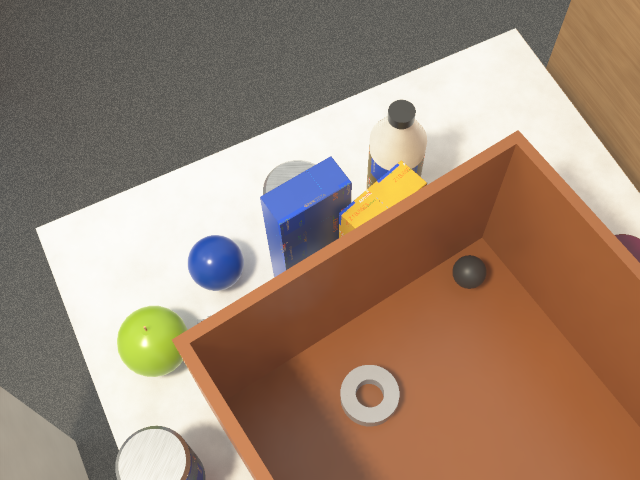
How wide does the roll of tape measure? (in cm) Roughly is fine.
6
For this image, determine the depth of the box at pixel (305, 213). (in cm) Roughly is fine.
82
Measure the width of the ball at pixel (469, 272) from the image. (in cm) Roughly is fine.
4
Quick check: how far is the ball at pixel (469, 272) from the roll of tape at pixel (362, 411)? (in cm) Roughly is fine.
20
